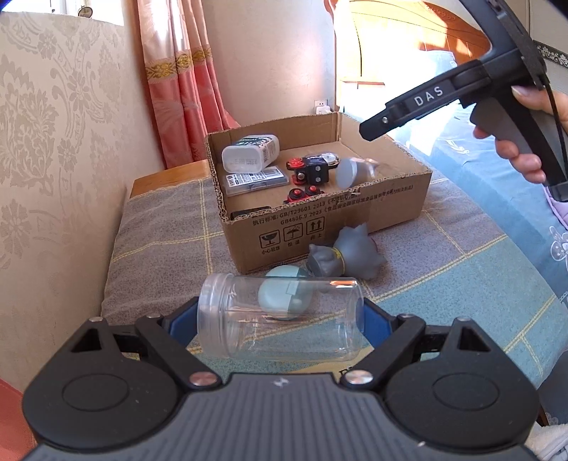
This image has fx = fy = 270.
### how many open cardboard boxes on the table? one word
One

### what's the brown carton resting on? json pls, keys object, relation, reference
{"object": "brown carton", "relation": "on", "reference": "cloth-covered table"}

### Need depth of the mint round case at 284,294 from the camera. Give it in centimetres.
~12.6 centimetres

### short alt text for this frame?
Gripper holding a clear container over a bedroom table

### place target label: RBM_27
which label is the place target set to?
The place target label is RBM_27.

